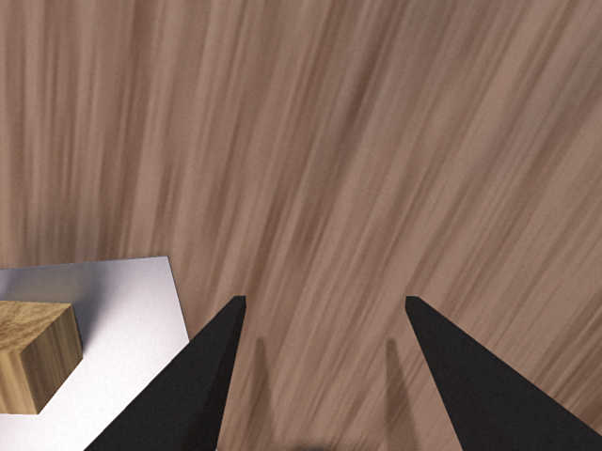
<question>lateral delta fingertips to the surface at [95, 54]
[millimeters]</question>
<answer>About 88 mm to the left.</answer>
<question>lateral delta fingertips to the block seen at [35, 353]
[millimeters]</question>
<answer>About 123 mm to the left.</answer>
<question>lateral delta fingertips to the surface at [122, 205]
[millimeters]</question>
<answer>About 89 mm to the left.</answer>
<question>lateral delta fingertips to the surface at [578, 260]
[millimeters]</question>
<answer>About 125 mm to the right.</answer>
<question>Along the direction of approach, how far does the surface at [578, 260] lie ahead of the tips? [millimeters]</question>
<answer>Looks like 34 mm.</answer>
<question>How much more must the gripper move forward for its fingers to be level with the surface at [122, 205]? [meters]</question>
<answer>About 0.030 m along the axis.</answer>
